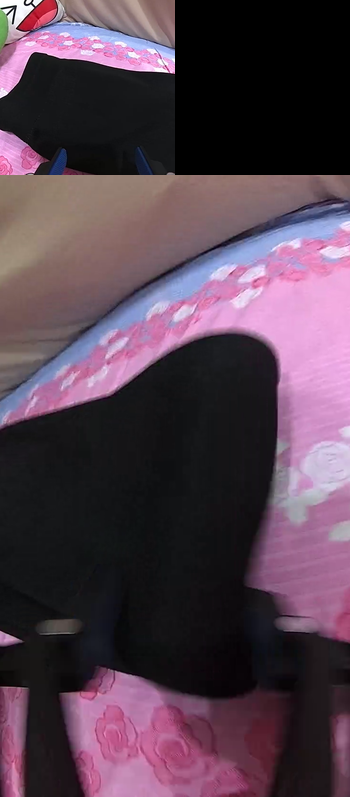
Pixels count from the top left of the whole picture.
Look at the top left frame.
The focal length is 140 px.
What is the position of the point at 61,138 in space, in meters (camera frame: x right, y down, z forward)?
(-0.033, 0.062, 0.165)

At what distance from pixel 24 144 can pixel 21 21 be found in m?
0.421

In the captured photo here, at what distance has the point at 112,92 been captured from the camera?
218 mm

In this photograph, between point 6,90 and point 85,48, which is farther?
point 85,48

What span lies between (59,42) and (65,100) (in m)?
0.265

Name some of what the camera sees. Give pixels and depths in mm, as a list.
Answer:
- black pants (112,114): 193 mm

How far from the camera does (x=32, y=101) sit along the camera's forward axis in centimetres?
20.7

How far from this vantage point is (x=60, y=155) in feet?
0.324

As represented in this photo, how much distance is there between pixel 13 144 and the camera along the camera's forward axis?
16.5 centimetres

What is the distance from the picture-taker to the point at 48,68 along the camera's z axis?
0.248 m

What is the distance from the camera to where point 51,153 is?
154 millimetres

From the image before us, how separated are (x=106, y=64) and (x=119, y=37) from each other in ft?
0.685

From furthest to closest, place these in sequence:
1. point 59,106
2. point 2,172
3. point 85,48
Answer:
point 85,48
point 59,106
point 2,172

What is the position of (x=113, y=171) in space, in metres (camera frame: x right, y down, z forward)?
(0.028, 0.096, 0.139)

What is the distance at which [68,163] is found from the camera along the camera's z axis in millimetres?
148

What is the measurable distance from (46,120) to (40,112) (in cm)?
1.7

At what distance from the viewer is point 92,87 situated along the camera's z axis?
0.226 meters

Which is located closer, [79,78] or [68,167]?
[68,167]
